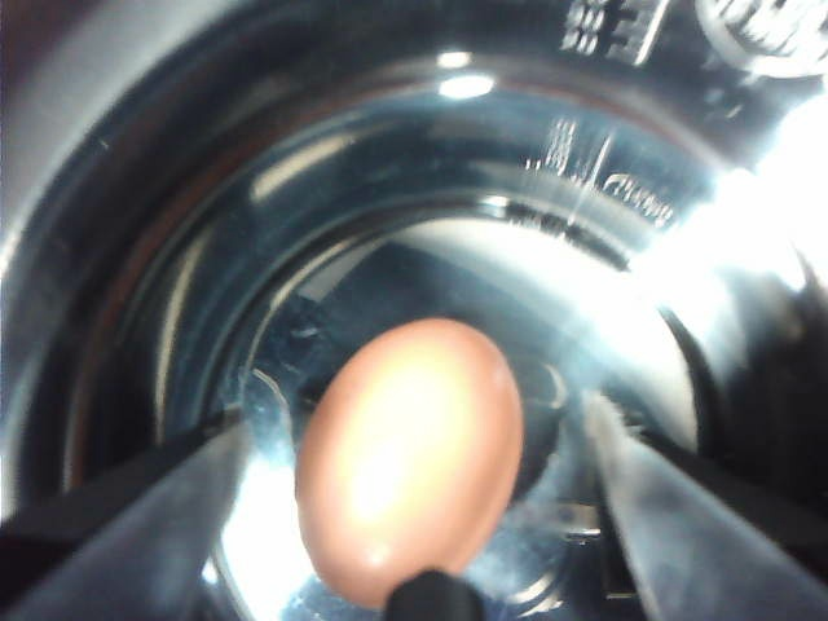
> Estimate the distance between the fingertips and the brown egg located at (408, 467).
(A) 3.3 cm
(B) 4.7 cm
A
